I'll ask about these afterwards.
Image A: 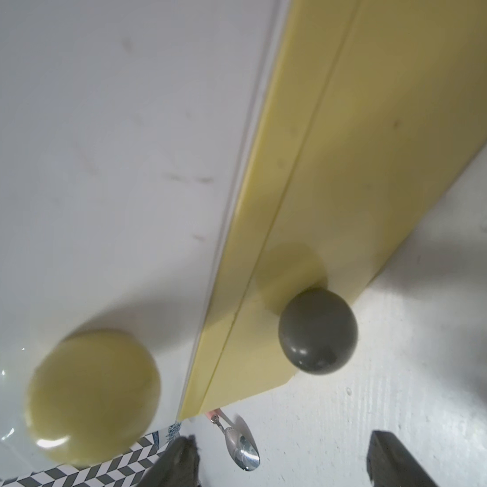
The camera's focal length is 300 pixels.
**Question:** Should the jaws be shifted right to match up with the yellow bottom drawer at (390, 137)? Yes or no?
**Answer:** yes

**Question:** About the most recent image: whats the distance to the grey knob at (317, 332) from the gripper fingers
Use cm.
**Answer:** 3.7 cm

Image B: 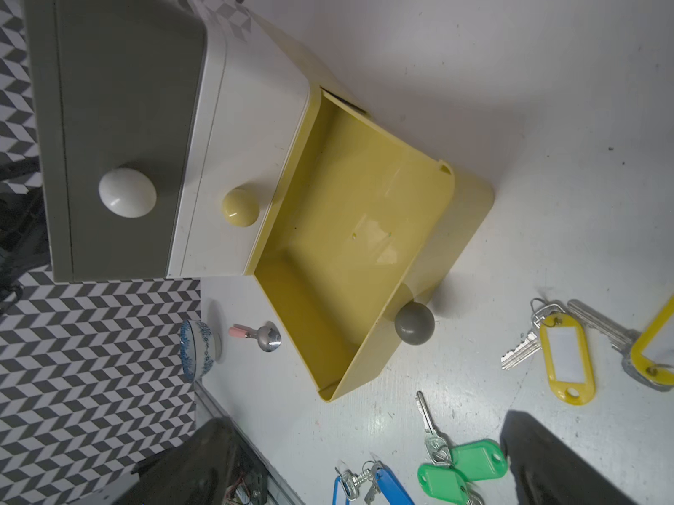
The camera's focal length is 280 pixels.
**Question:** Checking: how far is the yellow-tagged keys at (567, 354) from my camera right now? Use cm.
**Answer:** 15.8 cm

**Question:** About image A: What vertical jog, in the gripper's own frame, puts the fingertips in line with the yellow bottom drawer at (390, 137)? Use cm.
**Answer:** 8.3 cm up

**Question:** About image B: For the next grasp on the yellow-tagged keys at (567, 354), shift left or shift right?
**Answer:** right

